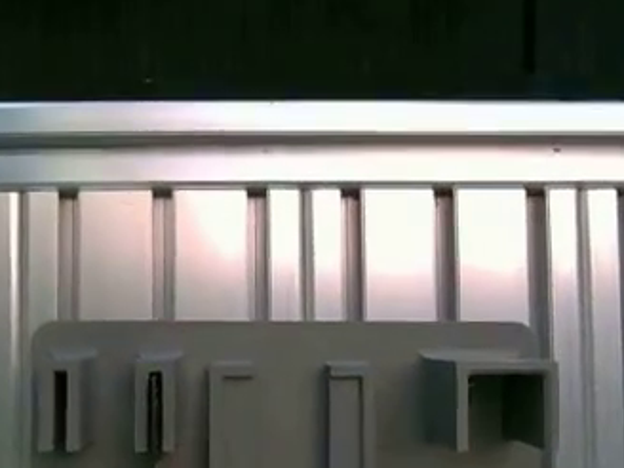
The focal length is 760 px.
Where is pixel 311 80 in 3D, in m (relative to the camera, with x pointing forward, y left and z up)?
(1.157, 0.005, 0.227)

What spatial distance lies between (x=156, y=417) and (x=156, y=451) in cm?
1.3

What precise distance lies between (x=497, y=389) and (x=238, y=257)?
0.12m

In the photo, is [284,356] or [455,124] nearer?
[284,356]

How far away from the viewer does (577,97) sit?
1.23 meters

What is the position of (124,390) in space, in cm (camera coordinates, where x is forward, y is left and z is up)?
(29.3, 7.5, -6.3)

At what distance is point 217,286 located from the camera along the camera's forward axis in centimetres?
31.3

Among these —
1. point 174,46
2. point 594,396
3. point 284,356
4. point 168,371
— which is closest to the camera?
point 168,371

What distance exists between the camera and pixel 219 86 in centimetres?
113.6

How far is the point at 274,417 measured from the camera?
30.0 centimetres

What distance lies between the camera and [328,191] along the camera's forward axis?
325 mm

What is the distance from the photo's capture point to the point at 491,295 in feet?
1.08

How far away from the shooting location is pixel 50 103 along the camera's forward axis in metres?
0.31

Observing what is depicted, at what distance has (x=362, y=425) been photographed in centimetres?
29.7

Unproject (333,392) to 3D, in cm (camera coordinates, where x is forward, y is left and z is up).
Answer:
(29.8, -0.8, -6.3)

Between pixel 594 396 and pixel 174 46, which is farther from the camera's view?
pixel 174 46

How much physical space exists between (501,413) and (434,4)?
3.236ft

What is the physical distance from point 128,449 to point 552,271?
19.3 centimetres

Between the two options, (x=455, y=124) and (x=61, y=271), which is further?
(x=455, y=124)

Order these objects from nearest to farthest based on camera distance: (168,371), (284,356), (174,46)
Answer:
(168,371) < (284,356) < (174,46)

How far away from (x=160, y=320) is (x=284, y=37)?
3.020ft

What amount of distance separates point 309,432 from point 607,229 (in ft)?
0.51

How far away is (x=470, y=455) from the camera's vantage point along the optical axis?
0.31 meters
